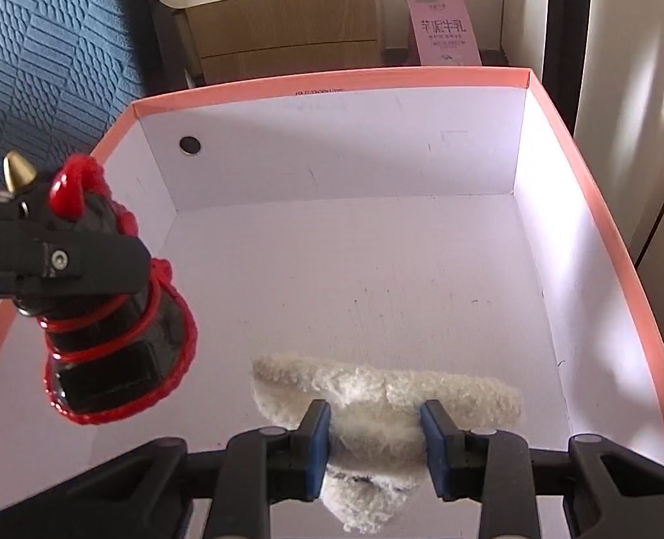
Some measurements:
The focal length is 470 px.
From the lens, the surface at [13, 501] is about 176 mm away.
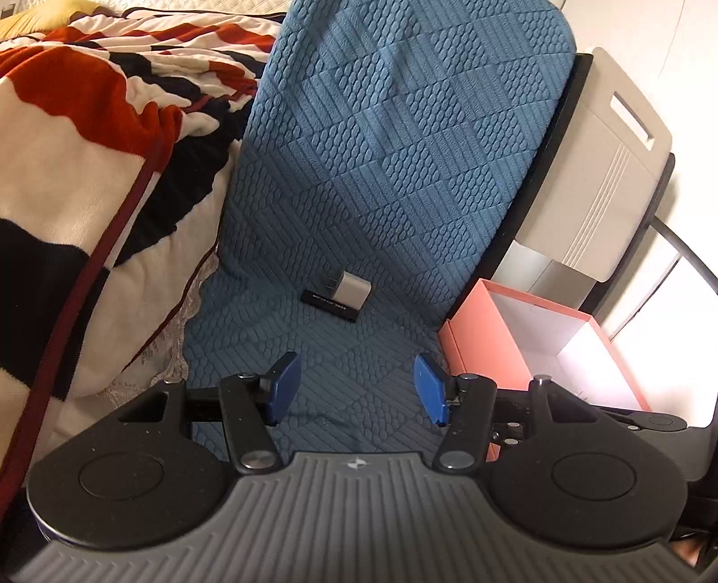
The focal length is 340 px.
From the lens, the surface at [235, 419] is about 76 mm away.
